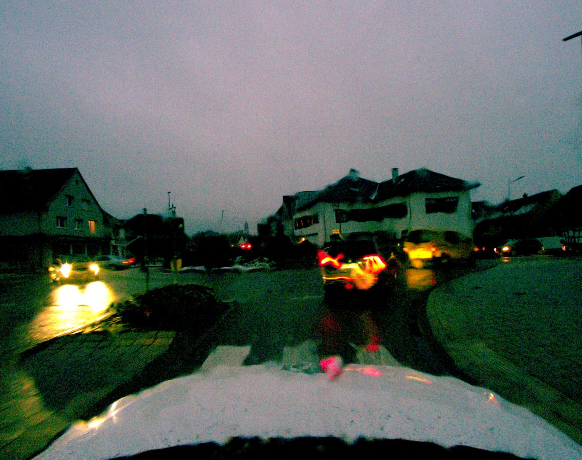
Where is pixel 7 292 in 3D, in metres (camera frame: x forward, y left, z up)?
(14.22, 11.99, -2.61)

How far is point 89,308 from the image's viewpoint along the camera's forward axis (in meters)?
8.48

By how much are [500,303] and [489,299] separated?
0.45m

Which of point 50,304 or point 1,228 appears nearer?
point 50,304

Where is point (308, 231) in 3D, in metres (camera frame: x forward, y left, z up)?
(48.23, -2.81, -0.26)

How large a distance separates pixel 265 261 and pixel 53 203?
32.0 m

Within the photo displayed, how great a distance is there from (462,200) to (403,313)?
3485 cm

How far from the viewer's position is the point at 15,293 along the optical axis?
13164 mm

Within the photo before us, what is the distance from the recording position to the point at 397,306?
24.4 ft

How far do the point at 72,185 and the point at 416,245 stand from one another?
42307mm

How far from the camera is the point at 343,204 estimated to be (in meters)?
43.0

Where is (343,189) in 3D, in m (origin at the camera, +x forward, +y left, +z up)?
(46.35, -7.72, 5.79)

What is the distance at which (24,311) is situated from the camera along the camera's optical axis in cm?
869

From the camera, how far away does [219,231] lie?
20.3 m

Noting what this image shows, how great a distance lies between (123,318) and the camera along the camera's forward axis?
6.43 metres

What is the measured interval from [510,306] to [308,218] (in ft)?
138

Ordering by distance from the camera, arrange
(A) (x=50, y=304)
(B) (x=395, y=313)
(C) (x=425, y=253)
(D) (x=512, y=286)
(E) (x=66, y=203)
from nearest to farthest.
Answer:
(B) (x=395, y=313), (D) (x=512, y=286), (A) (x=50, y=304), (C) (x=425, y=253), (E) (x=66, y=203)

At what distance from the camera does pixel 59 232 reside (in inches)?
1527

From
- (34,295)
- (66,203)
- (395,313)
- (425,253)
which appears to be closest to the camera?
(395,313)

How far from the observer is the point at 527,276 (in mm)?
9617

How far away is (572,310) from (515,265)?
917cm

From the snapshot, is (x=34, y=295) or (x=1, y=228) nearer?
(x=34, y=295)

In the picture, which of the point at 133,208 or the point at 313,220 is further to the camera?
the point at 313,220
